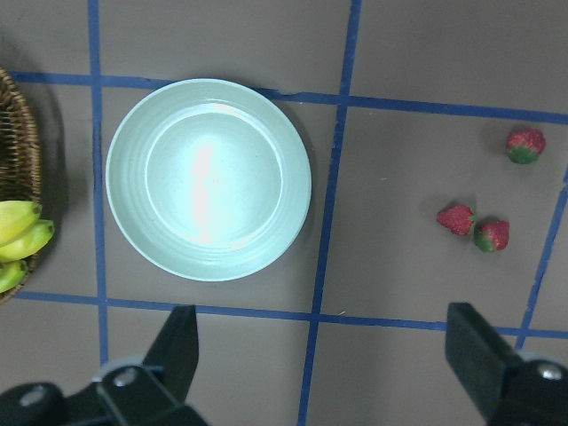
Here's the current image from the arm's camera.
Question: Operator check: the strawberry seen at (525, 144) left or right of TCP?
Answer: Right

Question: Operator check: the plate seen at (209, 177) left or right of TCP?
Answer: Left

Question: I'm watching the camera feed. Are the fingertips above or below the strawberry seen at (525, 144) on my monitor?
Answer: Below

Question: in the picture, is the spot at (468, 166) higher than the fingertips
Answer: Yes

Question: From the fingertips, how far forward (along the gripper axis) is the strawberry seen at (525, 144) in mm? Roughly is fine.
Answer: 246 mm

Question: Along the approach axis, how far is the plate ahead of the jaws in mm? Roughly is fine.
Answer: 263 mm

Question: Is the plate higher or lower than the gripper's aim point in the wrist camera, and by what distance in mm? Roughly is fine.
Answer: Up by 18 mm

